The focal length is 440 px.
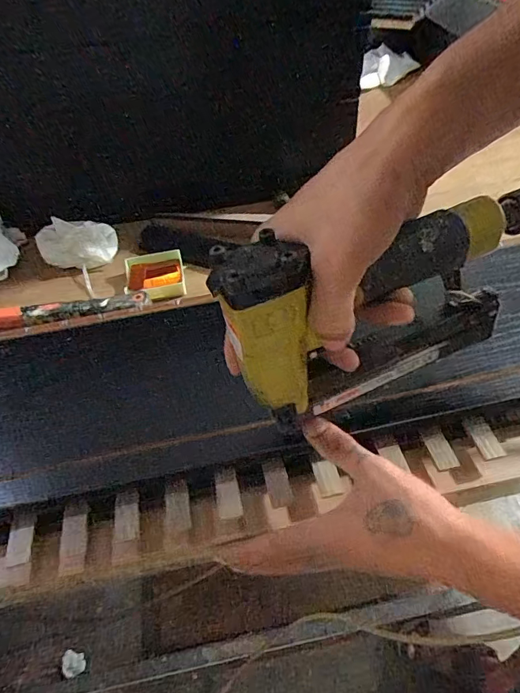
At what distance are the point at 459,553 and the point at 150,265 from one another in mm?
429

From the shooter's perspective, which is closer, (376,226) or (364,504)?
(376,226)

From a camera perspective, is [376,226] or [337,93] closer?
[376,226]

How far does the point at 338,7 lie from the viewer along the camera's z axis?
426 millimetres

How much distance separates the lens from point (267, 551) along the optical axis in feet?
0.944

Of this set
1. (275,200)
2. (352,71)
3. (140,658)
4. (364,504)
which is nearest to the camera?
(364,504)

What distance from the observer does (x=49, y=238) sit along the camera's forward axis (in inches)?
21.42

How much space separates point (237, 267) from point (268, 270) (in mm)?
16

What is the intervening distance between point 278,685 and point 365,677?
18.9 centimetres

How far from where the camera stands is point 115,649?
980 mm

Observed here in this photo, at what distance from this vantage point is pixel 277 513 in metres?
0.319

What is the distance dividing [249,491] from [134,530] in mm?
86

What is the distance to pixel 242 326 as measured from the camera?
217 mm

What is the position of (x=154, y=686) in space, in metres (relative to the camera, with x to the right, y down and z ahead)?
(-0.229, 0.740, 0.947)

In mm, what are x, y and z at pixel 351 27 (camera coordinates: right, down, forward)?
(97, -336, 459)

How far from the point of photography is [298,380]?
0.260 meters

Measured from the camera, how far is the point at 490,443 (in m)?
0.326

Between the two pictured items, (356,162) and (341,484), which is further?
(341,484)

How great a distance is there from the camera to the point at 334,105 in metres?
0.545

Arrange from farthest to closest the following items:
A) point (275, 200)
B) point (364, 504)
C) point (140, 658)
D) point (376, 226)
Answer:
point (140, 658) → point (275, 200) → point (364, 504) → point (376, 226)

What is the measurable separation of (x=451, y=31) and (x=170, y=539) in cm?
114.2

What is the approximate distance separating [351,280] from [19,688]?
1205 millimetres

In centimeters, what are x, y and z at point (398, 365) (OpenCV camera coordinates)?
(9.6, 1.3, 30.2)
